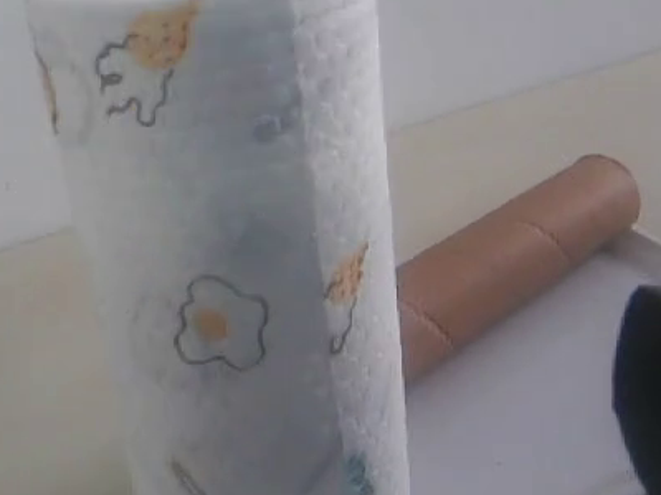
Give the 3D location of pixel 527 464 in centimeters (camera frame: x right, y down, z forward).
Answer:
(8.4, 9.2, 36.7)

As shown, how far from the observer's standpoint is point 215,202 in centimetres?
16.9

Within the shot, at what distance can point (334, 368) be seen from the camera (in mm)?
197

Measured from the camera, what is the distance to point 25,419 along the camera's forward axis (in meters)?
0.420

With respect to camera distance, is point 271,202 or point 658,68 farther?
point 658,68

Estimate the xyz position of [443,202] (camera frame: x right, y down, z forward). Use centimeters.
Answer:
(8.0, -3.3, 58.3)

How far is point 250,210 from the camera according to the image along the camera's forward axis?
6.74 inches

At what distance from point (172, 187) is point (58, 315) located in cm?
36.5

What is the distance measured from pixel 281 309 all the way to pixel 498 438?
22.7 cm

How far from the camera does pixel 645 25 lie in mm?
786

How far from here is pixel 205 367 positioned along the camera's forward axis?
188mm

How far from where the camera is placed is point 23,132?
55.1 centimetres

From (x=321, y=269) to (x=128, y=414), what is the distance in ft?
0.219

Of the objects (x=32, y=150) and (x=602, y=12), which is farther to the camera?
(x=602, y=12)

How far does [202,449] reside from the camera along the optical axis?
0.200 meters

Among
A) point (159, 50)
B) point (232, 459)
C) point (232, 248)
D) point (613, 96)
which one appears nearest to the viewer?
point (159, 50)

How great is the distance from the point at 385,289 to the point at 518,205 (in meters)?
0.285

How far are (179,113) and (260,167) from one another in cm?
2.0

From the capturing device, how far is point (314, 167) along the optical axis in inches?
6.82

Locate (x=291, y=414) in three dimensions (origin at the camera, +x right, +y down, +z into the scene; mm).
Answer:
(-9, 39, 197)

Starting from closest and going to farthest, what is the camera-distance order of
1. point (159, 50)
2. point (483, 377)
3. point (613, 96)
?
point (159, 50) < point (483, 377) < point (613, 96)

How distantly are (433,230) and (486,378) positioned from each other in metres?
0.154
